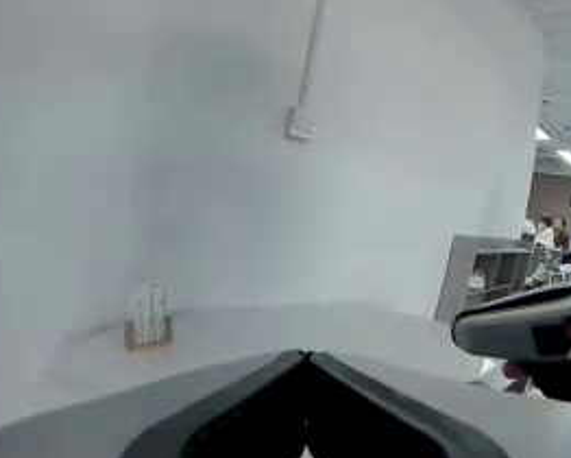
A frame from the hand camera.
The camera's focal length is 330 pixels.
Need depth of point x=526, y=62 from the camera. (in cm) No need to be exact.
168 cm
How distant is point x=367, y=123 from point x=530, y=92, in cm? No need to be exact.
163 cm
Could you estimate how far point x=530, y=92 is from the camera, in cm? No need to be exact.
177 cm
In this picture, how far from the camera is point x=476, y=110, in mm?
1443 mm
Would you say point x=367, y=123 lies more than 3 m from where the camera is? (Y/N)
N
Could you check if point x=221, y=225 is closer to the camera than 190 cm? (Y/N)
Y
